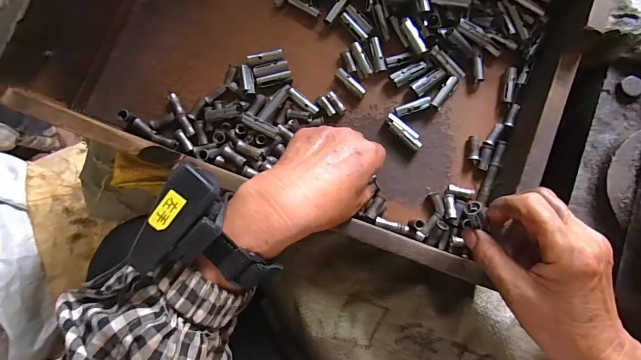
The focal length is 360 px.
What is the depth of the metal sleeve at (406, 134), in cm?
36.2
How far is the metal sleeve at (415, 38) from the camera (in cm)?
36.2
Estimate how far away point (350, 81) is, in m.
0.364
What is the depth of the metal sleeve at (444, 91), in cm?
36.8
